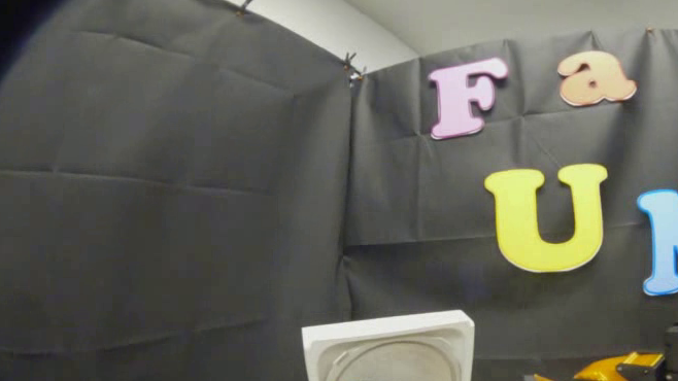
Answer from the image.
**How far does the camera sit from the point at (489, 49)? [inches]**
Around 43.4 in.

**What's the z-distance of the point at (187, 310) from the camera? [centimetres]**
73.2 cm or so.

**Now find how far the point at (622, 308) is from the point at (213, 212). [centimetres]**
Close to 115.5 cm.

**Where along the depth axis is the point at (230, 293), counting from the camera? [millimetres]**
834 mm.

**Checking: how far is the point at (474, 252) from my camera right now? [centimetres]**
Around 88.0 cm.

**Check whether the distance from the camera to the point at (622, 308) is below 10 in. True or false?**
False.

